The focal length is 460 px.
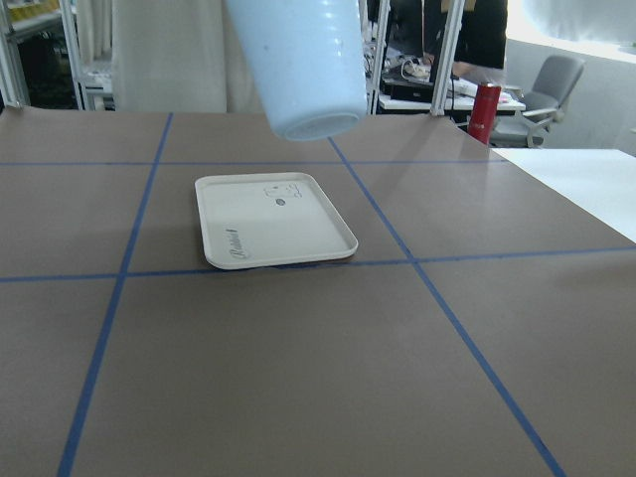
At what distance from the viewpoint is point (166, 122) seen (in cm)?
118.6

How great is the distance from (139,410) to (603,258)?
67.9cm

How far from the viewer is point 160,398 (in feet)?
1.39

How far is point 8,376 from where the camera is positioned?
43.5 cm

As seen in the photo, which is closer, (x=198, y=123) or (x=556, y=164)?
(x=198, y=123)

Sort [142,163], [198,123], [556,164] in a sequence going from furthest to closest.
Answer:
[556,164]
[198,123]
[142,163]

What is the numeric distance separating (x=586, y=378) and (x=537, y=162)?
1.08 metres

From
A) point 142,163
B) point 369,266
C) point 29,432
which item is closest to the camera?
point 29,432

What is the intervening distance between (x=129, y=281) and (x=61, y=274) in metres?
0.09

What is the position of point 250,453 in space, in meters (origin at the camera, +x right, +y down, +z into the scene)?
(-0.057, 0.180, 0.382)

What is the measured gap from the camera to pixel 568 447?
0.41 metres

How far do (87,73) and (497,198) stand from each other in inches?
65.38

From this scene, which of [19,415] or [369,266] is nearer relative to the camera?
[19,415]

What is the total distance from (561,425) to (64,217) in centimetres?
71.7

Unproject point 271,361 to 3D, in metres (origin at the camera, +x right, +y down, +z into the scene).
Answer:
(-0.049, 0.129, 0.476)

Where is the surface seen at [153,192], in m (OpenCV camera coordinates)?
(-0.294, -0.079, 0.815)

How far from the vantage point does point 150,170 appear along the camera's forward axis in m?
0.90

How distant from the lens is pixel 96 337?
48.8 centimetres

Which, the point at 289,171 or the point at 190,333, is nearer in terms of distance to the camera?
the point at 190,333

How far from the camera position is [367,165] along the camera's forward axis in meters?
1.00

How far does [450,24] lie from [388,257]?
899 millimetres

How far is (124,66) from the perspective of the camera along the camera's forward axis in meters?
1.71

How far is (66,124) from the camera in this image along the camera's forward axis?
3.657 ft
